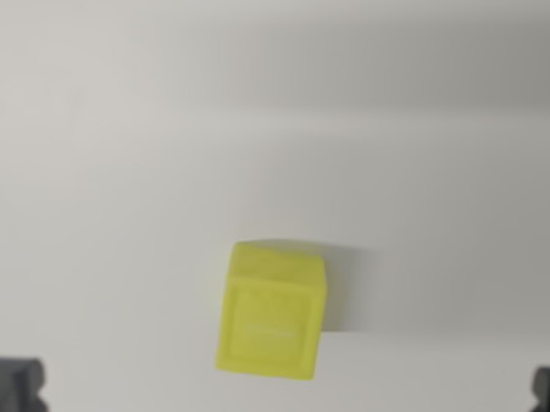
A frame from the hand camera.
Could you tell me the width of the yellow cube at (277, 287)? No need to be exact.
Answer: 2 in
